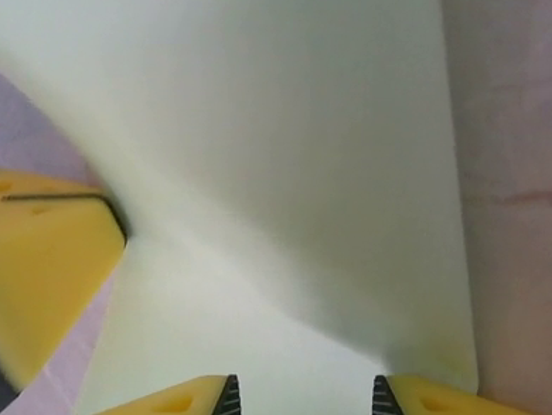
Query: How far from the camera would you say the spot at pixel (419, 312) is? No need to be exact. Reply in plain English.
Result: Maybe 84 mm.
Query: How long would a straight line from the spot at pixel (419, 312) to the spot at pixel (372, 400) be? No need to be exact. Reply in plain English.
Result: About 23 mm.
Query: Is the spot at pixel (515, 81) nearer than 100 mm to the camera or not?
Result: yes
